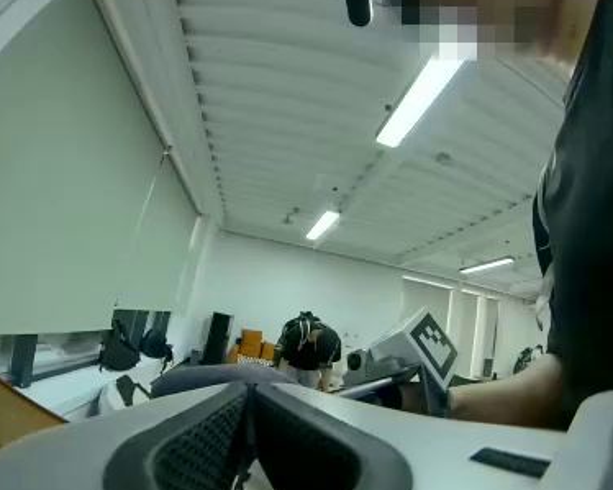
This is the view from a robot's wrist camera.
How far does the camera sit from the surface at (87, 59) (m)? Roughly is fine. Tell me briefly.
Roughly 0.9 m from the viewpoint.
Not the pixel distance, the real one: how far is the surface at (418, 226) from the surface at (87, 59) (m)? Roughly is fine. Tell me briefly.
4.4 m
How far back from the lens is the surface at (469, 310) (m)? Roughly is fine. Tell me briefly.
Somewhere near 5.8 m.
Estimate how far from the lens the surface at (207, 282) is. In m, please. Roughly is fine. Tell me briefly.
Somewhere near 4.3 m.
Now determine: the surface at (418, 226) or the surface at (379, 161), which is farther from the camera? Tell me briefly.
The more distant is the surface at (418, 226).
